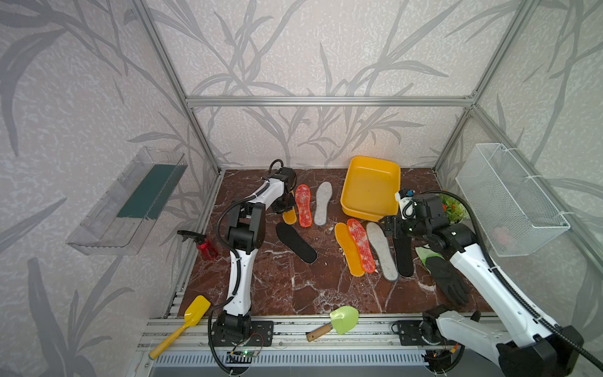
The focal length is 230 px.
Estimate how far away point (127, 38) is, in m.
0.694
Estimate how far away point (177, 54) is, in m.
0.831
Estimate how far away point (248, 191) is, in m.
1.142
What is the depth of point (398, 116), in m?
1.043
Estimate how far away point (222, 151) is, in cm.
117.9
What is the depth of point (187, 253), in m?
0.982
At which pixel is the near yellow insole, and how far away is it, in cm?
(342, 233), 98.4 cm
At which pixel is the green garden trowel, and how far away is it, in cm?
(343, 319), 77.6 cm
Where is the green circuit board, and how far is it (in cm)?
(243, 353), 71.8 cm
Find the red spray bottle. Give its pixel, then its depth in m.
(208, 253), 0.904 m
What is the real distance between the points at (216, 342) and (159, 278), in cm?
31.8
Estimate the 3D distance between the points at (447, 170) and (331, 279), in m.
0.821
